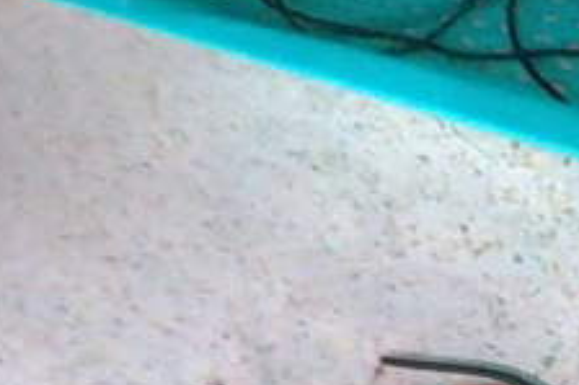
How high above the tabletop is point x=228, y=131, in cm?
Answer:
About 0.0 centimeters
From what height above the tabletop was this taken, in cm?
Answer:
About 34.3 centimeters
